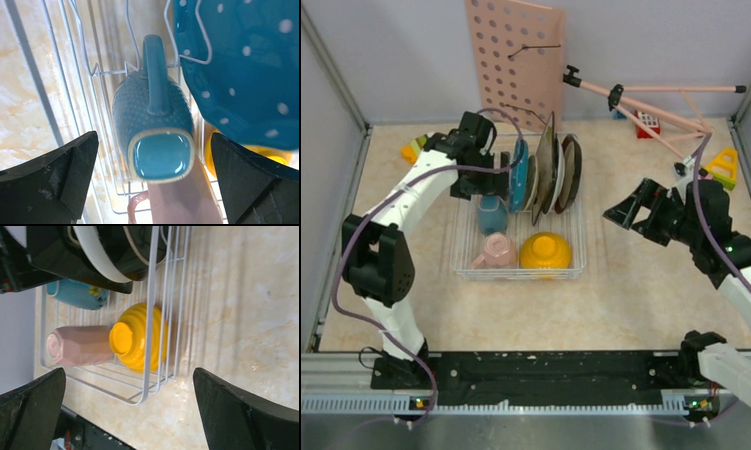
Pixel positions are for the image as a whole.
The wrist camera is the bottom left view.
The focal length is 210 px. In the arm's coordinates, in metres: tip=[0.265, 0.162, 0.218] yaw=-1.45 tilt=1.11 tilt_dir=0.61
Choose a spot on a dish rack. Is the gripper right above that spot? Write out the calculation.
Dish rack: at (152, 277)
Where the gripper would land: (231, 362)
Error right in the picture ~ -0.053 m
Error up in the picture ~ 0.103 m
Picture right, in the arm's axes = (cos(yaw), sin(yaw)) = (cos(-1.45), sin(-1.45)) = (0.121, -0.993)
Picture up, in the arm's axes = (-sin(yaw), cos(yaw)) = (0.993, 0.121)
Move = error right * picture right + error up * picture up = -0.053 * (0.121, -0.993) + 0.103 * (0.993, 0.121) = (0.096, 0.065) m
New position = tip + move = (0.265, 0.162) + (0.096, 0.065) = (0.361, 0.227) m
Length of the move = sqrt(0.096**2 + 0.065**2) = 0.116 m
Lined up (within 0.02 m)? 0.116 >= 0.02, so no
